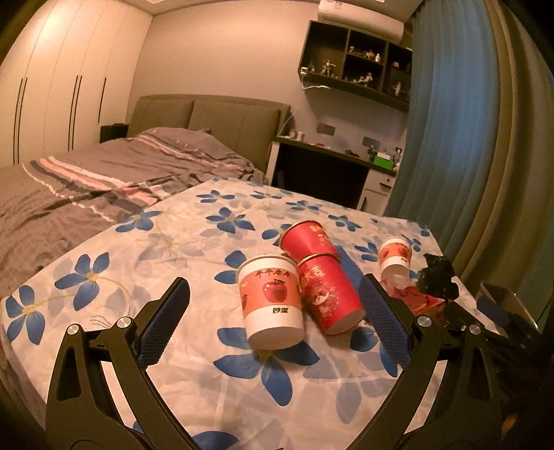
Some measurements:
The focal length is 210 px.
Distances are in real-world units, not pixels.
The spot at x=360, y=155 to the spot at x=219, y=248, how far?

~192 cm

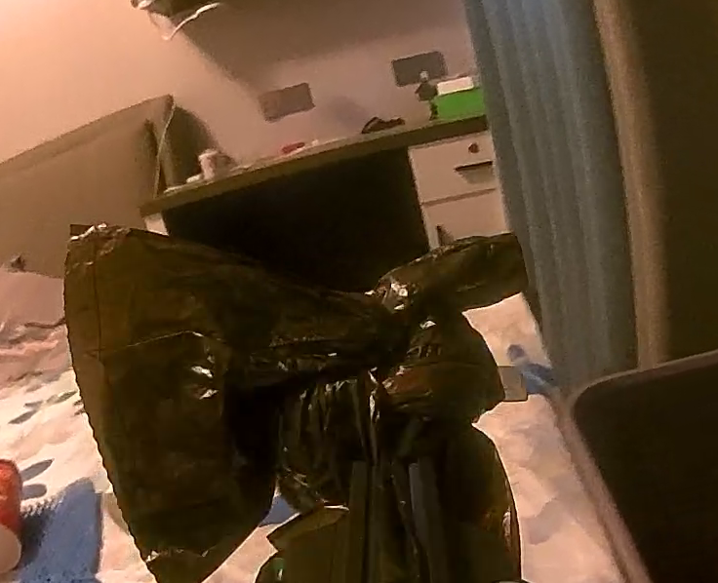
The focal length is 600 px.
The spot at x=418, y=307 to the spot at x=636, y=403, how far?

~26 cm

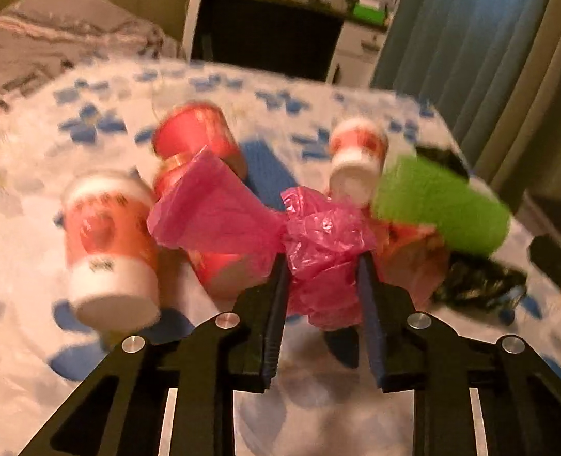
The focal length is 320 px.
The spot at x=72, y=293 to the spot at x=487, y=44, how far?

~91 cm

